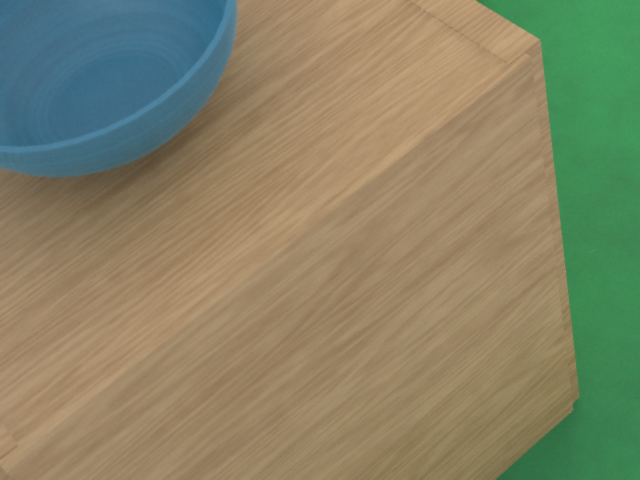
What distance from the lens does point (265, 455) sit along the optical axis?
504 mm

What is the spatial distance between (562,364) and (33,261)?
32.0cm

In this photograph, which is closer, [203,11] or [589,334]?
[203,11]

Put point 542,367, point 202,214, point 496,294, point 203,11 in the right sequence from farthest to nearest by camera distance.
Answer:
point 542,367, point 496,294, point 203,11, point 202,214

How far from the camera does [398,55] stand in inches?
18.89

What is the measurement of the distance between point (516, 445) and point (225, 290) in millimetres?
303

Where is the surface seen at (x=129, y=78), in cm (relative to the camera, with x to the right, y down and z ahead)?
(-8.4, -7.1, 50.5)

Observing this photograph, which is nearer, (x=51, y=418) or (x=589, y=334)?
(x=51, y=418)

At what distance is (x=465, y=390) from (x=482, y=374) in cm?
1.2

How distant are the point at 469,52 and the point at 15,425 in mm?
232

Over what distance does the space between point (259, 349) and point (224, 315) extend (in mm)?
32

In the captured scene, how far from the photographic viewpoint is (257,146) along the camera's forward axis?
46.7 cm

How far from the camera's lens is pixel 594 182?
79.1 cm

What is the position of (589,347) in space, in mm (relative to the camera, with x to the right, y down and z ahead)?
(169, 67, 715)

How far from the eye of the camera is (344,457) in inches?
21.61

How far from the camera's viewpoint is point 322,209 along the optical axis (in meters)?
0.44

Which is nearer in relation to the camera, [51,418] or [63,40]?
[51,418]

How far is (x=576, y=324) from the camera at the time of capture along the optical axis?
2.384 feet

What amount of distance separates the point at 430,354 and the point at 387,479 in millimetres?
84

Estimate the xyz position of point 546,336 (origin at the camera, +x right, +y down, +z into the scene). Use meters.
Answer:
(0.122, 0.052, 0.613)

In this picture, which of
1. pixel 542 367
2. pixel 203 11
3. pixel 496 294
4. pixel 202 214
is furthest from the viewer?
pixel 542 367

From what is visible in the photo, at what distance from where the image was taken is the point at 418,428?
0.58 m

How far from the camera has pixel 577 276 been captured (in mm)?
748
